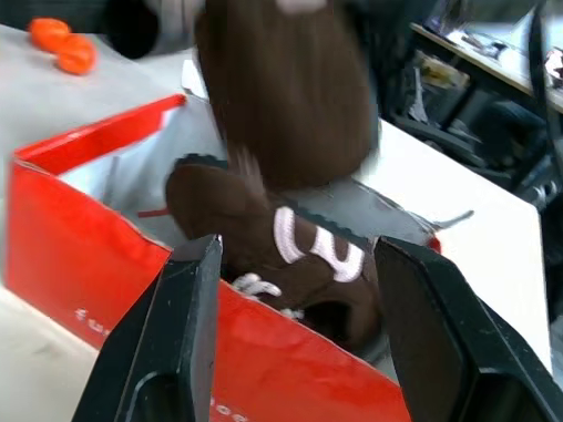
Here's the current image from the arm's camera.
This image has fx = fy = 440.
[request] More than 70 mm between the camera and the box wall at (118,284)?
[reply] Yes.
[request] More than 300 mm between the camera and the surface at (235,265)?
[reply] No.
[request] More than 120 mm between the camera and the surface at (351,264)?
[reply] Yes.
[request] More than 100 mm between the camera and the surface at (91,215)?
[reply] Yes.
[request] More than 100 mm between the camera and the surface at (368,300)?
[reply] Yes.
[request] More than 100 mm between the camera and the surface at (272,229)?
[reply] Yes.
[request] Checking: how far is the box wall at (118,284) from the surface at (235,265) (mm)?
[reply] About 54 mm.
